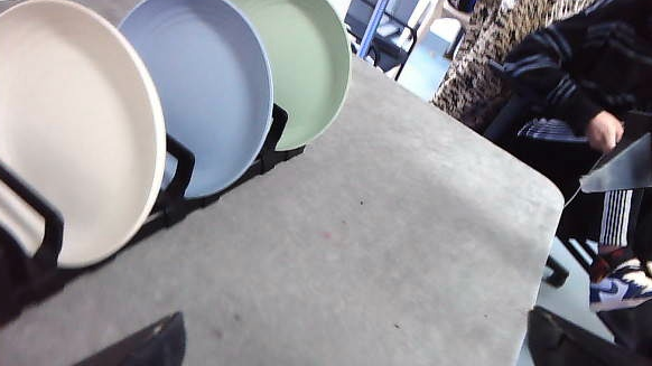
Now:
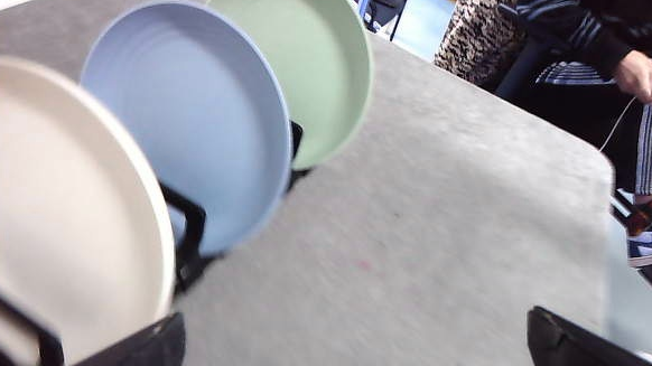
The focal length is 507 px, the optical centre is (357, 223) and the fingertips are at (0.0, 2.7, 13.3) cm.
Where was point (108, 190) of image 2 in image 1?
[120, 116]
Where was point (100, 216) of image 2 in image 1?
[109, 136]
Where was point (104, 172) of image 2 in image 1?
[120, 101]
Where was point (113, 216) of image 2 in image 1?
[120, 137]
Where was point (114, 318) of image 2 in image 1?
[106, 222]
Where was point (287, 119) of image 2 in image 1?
[271, 94]
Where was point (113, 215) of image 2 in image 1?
[120, 136]
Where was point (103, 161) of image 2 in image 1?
[121, 91]
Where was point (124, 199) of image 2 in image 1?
[132, 123]
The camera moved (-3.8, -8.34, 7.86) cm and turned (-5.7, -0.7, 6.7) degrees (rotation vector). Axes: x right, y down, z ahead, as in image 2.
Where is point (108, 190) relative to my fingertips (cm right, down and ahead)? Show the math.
Same point in image 1: (120, 116)
Lens distortion: small
Corrected for the turn = (120, 116) rotated by (5.7, 0.7, -6.7) degrees = (108, 92)
Parallax in y = 92 − 190 = -98 px
Pixels from centre = 92 − 223 = -131 px
Depth = (focal length × move down − pixels from centre × move ahead) ÷ parallax = (507 × (-8.34) − (-131) × 7.86) ÷ (-98) = (-4228.38 − (-1029.66)) ÷ (-98) = -3198.72 ÷ (-98) = 32.6 cm
Right of the camera = (x − centre x) × depth ÷ focal length = (108 − 357) × 32.6 ÷ 507 = -16.0 cm
Down from the camera = (y − centre y) × depth ÷ focal length = (190 − 223) × 32.6 ÷ 507 = -2.1 cm
From the fingertips = (right, down, depth) − fingertips = (-16.0, -2.1, 32.6) − (0.0, 2.7, 13.3) = (-16.0, -4.8, 19.3) cm
Is that point where the fingertips would close? no
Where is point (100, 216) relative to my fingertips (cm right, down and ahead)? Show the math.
Same point in image 1: (109, 136)
Lens distortion: small
Corrected for the turn = (109, 136) rotated by (5.7, 0.7, -6.7) degrees = (100, 114)
Parallax in y = 114 − 216 = -102 px
Pixels from centre = 114 − 223 = -109 px
Depth = (focal length × move down − pixels from centre × move ahead) ÷ parallax = (507 × (-8.34) − (-109) × 7.86) ÷ (-102) = (-4228.38 − (-856.74)) ÷ (-102) = -3371.64 ÷ (-102) = 33.1 cm
Right of the camera = (x − centre x) × depth ÷ focal length = (100 − 357) × 33.1 ÷ 507 = -16.8 cm
Down from the camera = (y − centre y) × depth ÷ focal length = (216 − 223) × 33.1 ÷ 507 = -0.5 cm
From the fingertips = (right, down, depth) − fingertips = (-16.8, -0.5, 33.1) − (0.0, 2.7, 13.3) = (-16.8, -3.2, 19.8) cm
Is that point where the fingertips would close? no
